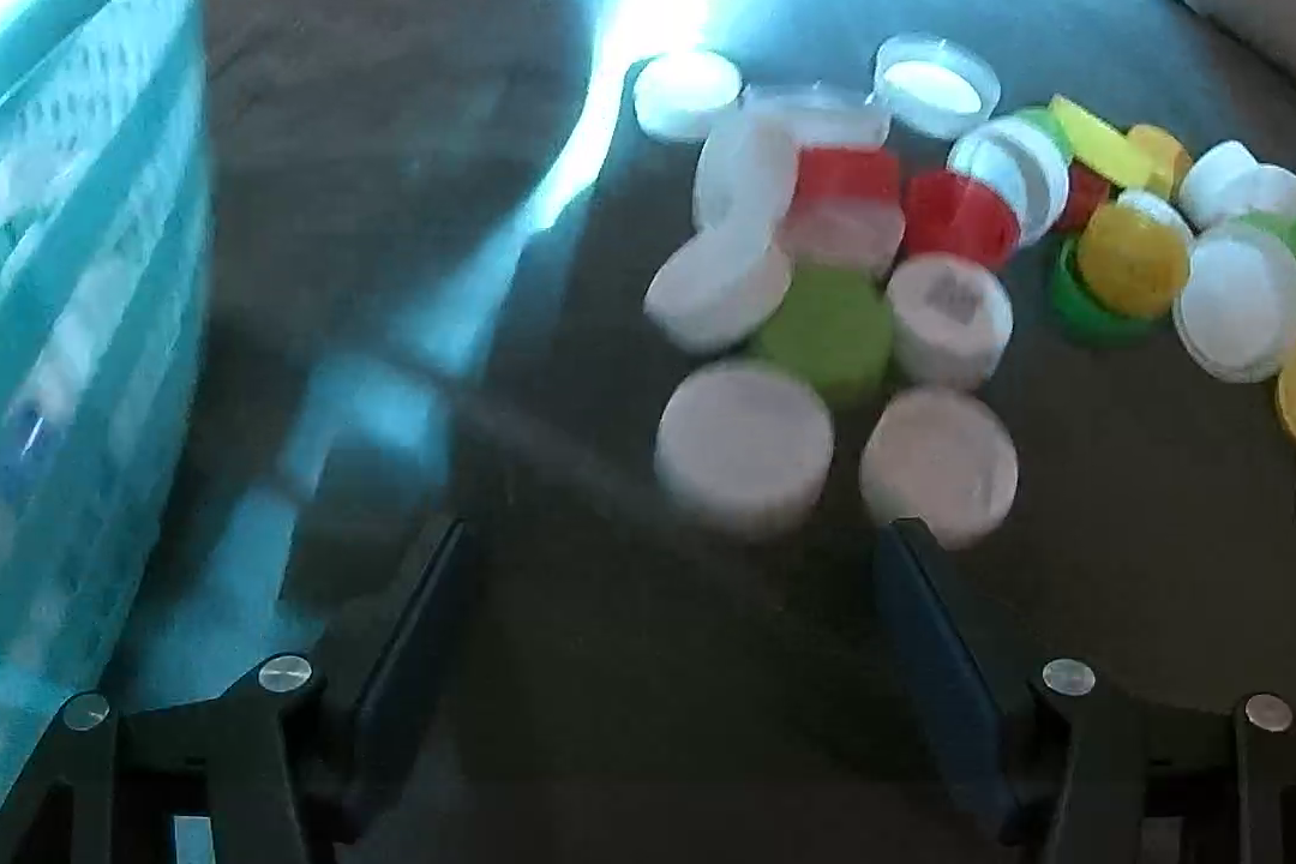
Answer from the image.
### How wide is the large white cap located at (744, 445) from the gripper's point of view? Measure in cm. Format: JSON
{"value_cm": 3.1}

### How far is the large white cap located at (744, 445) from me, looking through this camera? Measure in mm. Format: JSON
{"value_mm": 127}

